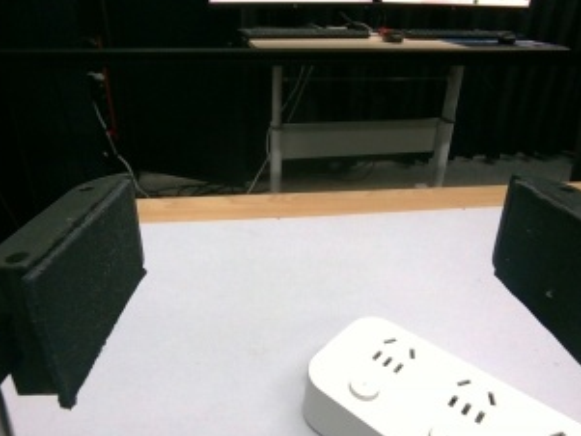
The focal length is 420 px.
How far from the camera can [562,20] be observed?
7.718 ft

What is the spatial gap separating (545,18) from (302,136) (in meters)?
1.635

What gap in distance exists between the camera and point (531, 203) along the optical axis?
91 mm

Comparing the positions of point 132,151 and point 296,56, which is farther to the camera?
point 132,151

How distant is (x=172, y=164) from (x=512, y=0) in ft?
5.508

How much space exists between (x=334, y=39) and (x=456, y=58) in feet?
1.522

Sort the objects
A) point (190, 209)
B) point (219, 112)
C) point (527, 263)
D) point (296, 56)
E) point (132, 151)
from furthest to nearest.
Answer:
point (132, 151), point (219, 112), point (296, 56), point (190, 209), point (527, 263)

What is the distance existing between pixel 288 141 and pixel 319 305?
5.244ft

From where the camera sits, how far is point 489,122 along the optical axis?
256.0cm

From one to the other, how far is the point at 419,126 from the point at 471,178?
0.667 m

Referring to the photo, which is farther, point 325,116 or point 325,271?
point 325,116

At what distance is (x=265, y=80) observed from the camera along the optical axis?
1.959 metres

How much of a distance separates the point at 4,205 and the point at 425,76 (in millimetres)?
1999

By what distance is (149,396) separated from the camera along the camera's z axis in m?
0.238

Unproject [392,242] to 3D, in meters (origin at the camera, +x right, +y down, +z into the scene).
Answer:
(0.097, 0.023, 0.398)

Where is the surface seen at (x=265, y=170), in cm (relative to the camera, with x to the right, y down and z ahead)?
(-12.4, -23.3, 206.3)

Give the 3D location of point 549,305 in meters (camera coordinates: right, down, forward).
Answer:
(0.053, 0.018, 0.086)

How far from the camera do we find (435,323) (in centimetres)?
29.9

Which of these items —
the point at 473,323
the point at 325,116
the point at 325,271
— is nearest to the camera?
the point at 473,323

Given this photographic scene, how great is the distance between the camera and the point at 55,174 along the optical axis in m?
1.339

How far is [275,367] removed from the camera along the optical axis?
0.852 feet

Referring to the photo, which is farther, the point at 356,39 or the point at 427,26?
the point at 427,26

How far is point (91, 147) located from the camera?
4.481 feet
